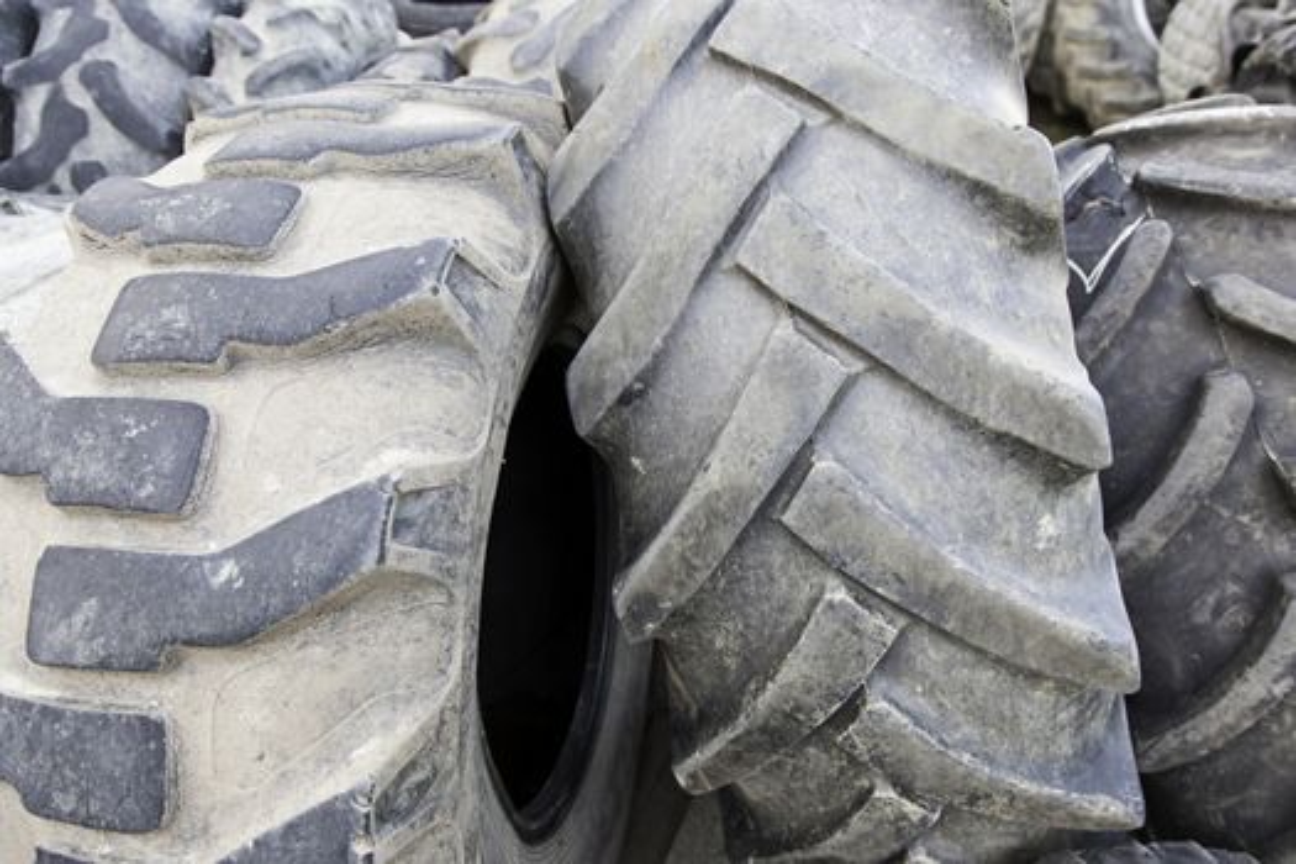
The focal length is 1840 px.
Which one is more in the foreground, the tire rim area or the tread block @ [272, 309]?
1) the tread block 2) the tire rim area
1) the tread block
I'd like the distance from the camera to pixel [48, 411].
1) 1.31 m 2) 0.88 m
1) 1.31 m
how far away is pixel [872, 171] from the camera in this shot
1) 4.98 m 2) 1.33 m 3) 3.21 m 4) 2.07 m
2) 1.33 m
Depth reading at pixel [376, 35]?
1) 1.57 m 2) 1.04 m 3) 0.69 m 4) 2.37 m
4) 2.37 m
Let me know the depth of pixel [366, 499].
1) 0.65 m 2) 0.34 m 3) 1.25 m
3) 1.25 m
